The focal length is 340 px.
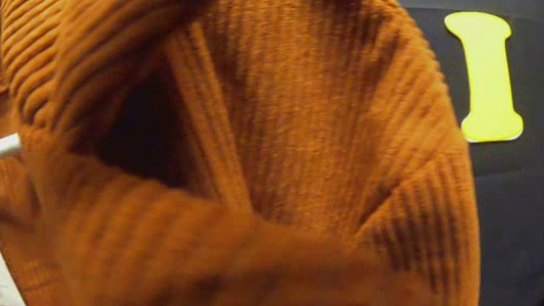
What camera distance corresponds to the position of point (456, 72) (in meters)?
0.55

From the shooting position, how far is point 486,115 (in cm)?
54.9

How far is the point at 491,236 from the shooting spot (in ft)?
1.94

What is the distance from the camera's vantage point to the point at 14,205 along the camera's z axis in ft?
0.32

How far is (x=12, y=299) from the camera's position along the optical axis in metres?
0.10

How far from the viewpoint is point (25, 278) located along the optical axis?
103mm

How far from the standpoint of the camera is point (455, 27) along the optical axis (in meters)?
0.54

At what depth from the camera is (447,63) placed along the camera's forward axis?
1.809ft

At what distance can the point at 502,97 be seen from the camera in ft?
1.76
